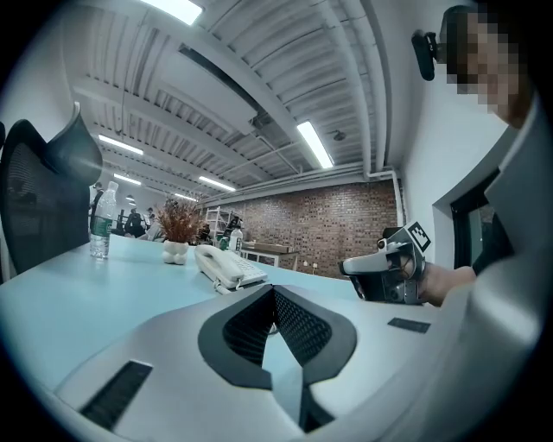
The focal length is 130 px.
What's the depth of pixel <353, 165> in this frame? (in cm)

267.6 centimeters

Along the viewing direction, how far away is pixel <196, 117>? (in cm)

191.3 centimeters

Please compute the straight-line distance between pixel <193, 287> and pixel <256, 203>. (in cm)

484.3 centimeters

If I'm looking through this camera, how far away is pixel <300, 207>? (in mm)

3944 millimeters

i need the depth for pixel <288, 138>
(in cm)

257.5 centimeters

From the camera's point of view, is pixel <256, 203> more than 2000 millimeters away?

yes

